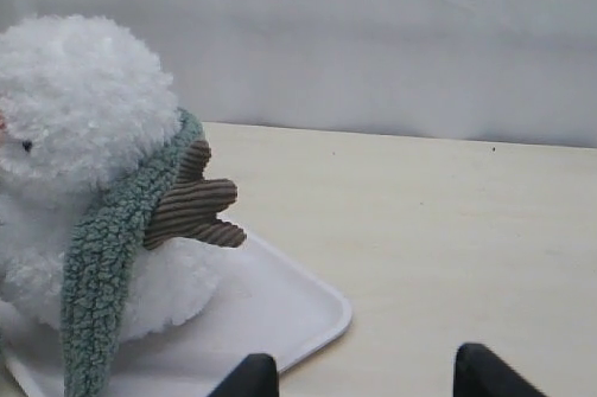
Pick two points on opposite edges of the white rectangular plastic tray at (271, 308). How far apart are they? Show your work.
Real span ≈ 20.6 cm
Edge pixels: (21, 388), (350, 307)
Span in pixels = √((350 − 21)² + (388 − 307)²) = 339 px
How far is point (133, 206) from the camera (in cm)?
30.1
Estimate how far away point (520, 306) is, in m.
0.44
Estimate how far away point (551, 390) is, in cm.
37.2
